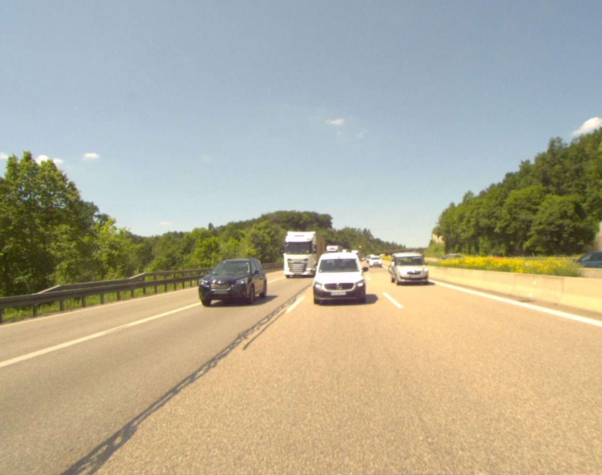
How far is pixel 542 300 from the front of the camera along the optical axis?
493 inches

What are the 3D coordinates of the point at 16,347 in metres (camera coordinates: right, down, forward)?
(-6.06, 2.39, 9.68)

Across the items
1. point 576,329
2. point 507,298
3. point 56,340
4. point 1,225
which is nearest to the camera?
point 576,329

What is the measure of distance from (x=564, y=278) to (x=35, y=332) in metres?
15.4

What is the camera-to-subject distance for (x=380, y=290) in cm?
2065

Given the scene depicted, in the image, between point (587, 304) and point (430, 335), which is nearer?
point (430, 335)

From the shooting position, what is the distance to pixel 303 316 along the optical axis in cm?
1250

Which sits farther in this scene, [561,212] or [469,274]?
[561,212]

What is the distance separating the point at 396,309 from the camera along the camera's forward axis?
42.4 feet

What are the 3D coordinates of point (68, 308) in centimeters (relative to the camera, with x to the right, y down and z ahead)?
(-862, 274, 1678)

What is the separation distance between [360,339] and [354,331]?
2.75ft

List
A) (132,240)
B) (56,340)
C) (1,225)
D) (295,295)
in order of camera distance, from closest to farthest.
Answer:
(56,340) → (295,295) → (1,225) → (132,240)

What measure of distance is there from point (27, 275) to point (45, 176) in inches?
326

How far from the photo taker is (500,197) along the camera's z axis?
3009 inches

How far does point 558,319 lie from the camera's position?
9.88m

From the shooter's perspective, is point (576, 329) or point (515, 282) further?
point (515, 282)

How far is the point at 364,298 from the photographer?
51.3ft

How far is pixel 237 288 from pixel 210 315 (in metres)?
1.59

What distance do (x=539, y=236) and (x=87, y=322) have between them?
6194cm

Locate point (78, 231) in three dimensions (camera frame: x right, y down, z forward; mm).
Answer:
(-13161, -241, 27018)

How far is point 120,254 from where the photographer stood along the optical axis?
33.0m

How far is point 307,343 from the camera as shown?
27.7 ft

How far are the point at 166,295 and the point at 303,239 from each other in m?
15.8
